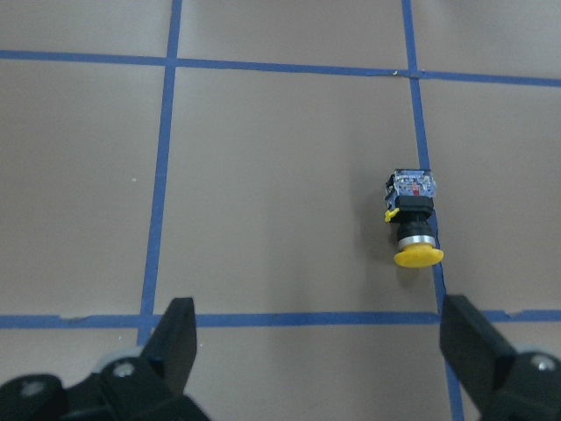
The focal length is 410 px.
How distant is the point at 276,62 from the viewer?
40.6 cm

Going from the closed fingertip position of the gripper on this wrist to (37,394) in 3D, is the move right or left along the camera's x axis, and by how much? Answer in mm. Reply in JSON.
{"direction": "left", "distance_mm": 68}

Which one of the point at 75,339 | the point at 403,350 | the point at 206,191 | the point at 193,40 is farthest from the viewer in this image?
the point at 193,40

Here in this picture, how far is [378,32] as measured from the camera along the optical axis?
431 millimetres

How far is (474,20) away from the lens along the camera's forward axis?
45.2cm

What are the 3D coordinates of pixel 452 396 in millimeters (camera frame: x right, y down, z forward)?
(128, 145, 318)

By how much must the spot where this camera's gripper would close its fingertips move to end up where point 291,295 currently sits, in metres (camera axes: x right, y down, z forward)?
(-0.008, 0.031, 0.173)

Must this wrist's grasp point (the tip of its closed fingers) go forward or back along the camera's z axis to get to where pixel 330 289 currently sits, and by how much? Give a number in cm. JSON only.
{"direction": "forward", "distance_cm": 17.7}

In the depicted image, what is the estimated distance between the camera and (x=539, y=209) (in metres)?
0.38

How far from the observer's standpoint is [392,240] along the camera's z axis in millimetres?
357

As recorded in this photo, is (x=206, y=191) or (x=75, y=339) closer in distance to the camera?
(x=75, y=339)

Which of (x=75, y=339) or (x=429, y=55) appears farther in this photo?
(x=429, y=55)

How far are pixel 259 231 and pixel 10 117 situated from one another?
0.791 ft

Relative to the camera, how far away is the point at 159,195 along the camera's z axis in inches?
13.71

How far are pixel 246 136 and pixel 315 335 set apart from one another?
0.18 m

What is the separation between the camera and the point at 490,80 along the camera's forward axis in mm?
427

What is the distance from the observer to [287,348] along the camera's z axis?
31.8cm

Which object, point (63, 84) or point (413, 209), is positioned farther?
point (63, 84)

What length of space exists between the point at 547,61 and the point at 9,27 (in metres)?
0.55

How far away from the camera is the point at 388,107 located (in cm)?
40.2

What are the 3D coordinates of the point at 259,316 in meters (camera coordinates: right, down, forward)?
(-0.022, 0.085, 0.324)

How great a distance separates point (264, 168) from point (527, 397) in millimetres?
299

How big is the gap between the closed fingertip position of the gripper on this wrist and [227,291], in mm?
180

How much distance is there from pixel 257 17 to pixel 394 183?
227 mm

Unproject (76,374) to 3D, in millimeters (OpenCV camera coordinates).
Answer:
(-153, 120, 296)

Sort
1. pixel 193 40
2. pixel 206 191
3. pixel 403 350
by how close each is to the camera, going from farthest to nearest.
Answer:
pixel 193 40 > pixel 206 191 > pixel 403 350

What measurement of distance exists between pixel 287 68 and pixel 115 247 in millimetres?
231
